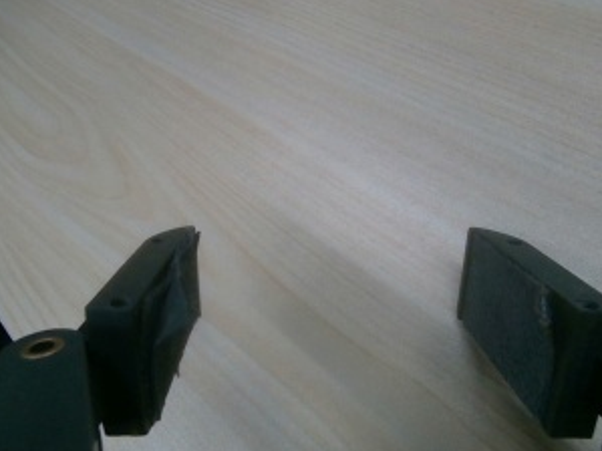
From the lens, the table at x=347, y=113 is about 15 cm away.
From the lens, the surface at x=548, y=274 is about 7 cm away.
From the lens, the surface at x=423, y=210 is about 13 cm away.
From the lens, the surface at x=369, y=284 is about 13 cm away.
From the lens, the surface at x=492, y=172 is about 13 cm away.
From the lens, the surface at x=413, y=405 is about 11 cm away.
